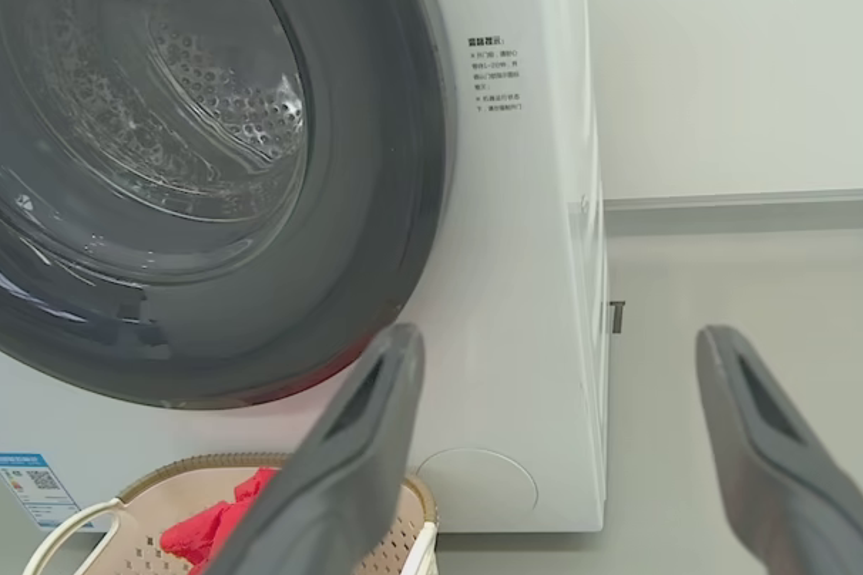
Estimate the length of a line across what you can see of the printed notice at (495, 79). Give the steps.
Actual size ~ 4.1 cm
Opposite edges: (493, 36), (498, 111)
Size in pixels = sqrt((498 - 493)**2 + (111 - 36)**2) = 75 px
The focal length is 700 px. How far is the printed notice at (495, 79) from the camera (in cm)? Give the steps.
Distance from the camera = focal length * actual size / size in pixels = 700 * 4.1 / 75 = 38.3 cm
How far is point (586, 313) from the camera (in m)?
0.542
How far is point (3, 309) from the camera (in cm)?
50.3
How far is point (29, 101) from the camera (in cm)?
49.2
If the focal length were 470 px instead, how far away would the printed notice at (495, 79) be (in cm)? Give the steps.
Distance from the camera = focal length * actual size / size in pixels = 470 * 4.1 / 75 = 25.7 cm
